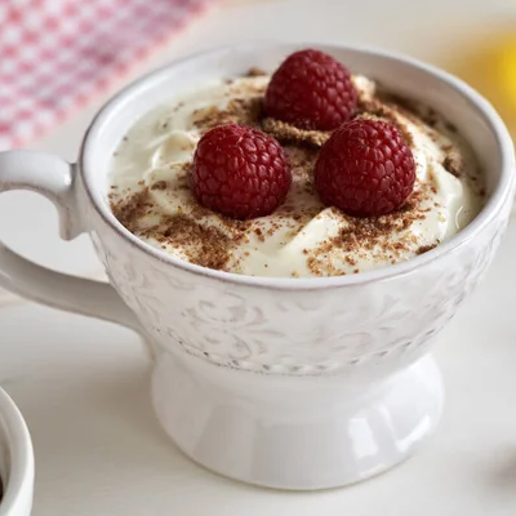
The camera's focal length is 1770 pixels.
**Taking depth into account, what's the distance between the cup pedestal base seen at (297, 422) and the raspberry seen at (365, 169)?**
~0.06 m

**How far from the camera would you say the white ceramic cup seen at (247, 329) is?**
~0.35 m

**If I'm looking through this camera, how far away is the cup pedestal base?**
~0.39 m

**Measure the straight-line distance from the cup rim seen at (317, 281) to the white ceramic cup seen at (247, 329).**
~0.02 m

